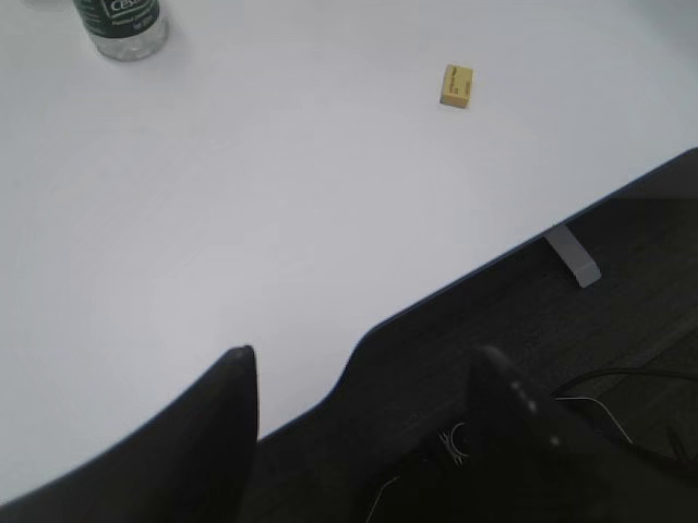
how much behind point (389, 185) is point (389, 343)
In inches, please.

25.7 inches.

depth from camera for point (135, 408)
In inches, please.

12.2 inches.

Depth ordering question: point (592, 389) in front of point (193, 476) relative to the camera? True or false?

False.

